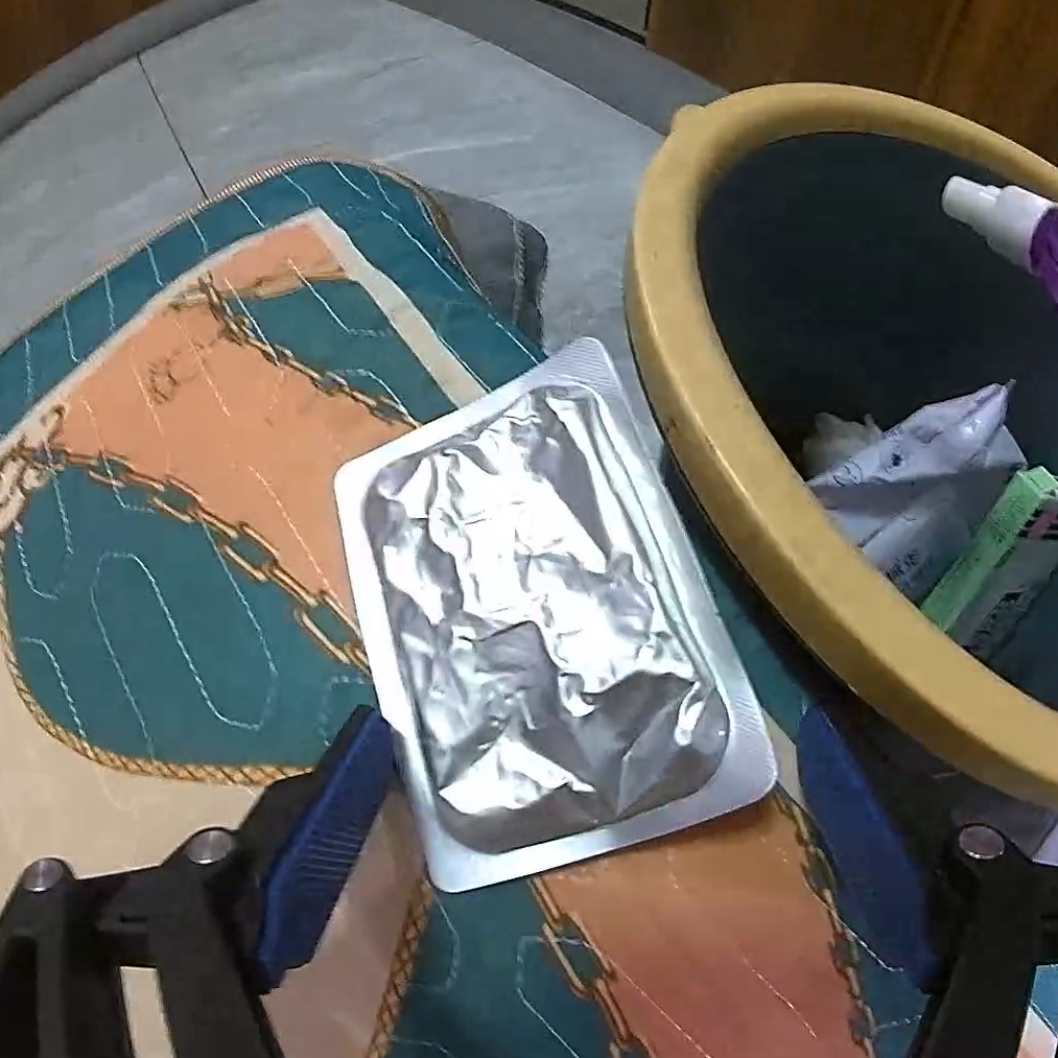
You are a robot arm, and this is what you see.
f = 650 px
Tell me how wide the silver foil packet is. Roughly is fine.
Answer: About 7 cm, judging by the image.
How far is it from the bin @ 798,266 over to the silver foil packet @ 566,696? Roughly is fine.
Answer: Roughly 20 cm.
